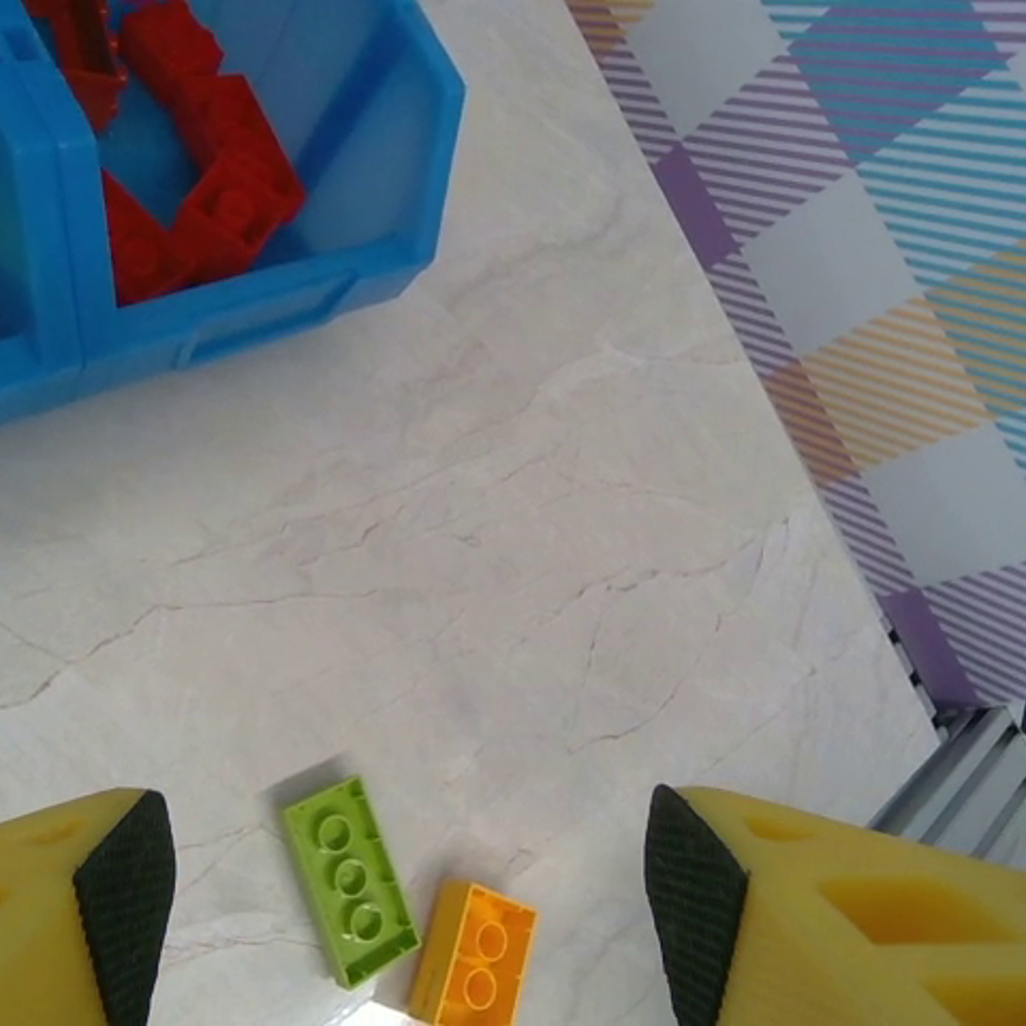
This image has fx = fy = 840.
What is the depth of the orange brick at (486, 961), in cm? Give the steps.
Real size ~ 3.7 cm
Edges: (424, 947), (524, 970)
Size in the image = sqrt((524 - 424)**2 + (970 - 947)**2) = 103 px
Depth = focal length * real size / size in the image = 840 * 3.7 / 103 = 30.2 cm
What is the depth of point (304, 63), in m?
0.331
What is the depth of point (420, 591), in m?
0.357
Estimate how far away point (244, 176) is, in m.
0.327
